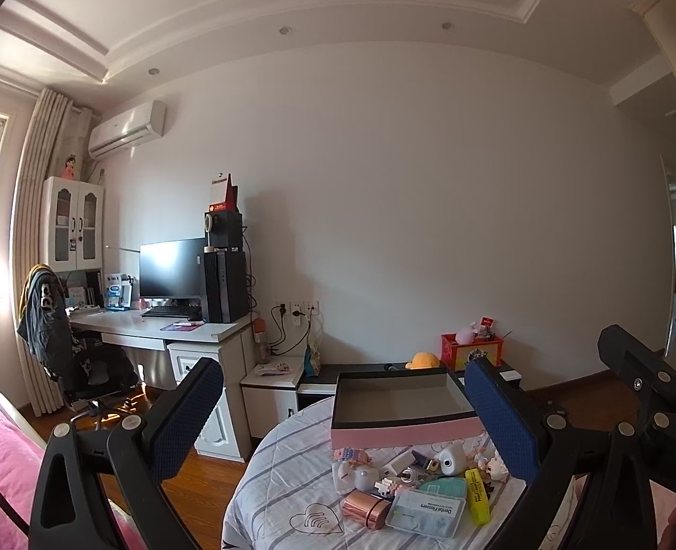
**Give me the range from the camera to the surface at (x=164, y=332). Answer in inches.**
Its depth is about 48.4 inches.

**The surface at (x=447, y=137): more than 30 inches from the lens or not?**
Yes.

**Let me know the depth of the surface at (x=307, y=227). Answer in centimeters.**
About 167.6 centimeters from the camera.

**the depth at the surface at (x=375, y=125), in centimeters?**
About 162.3 centimeters from the camera.

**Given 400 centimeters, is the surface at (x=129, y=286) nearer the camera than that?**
Yes.

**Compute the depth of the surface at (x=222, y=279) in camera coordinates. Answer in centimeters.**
The depth is 138.1 centimeters.

